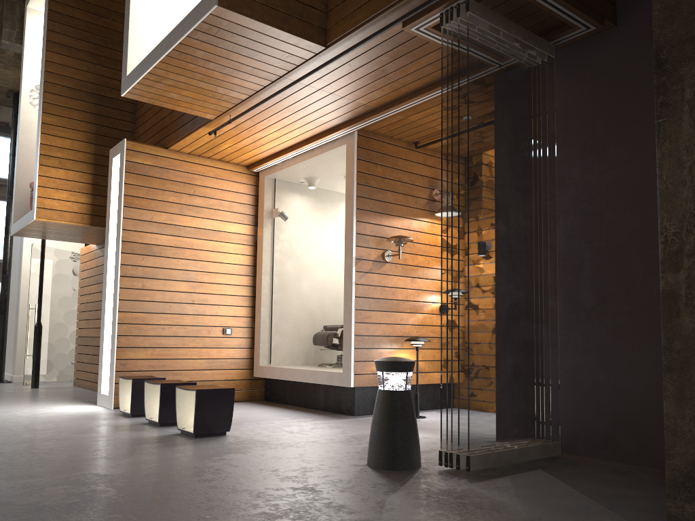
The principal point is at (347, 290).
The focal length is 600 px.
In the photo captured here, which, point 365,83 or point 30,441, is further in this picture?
point 365,83

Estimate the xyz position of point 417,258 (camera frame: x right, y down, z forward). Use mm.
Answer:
(802, -363, 6866)

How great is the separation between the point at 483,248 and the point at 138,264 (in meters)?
4.54

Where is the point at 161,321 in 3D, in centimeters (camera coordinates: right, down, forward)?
(-219, 36, 706)

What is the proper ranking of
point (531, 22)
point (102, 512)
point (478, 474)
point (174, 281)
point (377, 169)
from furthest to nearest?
point (174, 281), point (377, 169), point (531, 22), point (478, 474), point (102, 512)

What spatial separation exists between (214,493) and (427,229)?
4.56 metres

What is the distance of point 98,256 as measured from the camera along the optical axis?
30.1ft

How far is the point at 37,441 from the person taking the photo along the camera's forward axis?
4.56 metres

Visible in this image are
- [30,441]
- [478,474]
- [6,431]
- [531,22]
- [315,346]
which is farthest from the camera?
[315,346]

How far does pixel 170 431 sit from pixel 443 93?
3499 millimetres

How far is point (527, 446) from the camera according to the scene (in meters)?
3.95

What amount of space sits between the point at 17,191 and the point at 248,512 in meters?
7.60

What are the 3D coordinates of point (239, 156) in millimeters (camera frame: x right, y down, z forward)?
(-1338, -1670, 7477)

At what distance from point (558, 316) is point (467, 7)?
2.16 m

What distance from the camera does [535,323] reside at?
4.08 m

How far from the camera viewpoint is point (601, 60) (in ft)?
14.3

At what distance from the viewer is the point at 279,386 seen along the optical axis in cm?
759

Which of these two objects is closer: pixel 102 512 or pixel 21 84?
pixel 102 512

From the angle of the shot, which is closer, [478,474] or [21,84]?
[478,474]

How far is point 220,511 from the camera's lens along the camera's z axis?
9.12 ft

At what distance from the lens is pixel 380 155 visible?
21.7 ft

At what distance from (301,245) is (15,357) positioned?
5.88 m

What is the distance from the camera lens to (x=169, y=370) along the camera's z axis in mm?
7111
